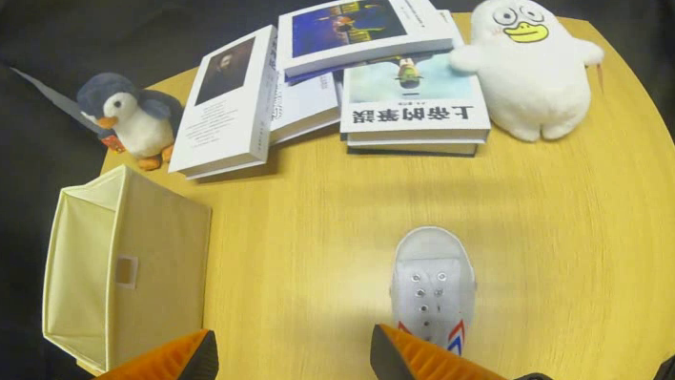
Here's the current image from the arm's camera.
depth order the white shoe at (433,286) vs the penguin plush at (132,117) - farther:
The penguin plush.
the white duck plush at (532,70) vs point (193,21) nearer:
The white duck plush at (532,70).
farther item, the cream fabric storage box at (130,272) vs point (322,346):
Point (322,346).
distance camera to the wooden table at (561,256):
29.8 centimetres.
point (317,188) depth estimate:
41.9 centimetres.
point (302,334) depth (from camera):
34.8 centimetres.
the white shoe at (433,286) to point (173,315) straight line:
31.8 centimetres.
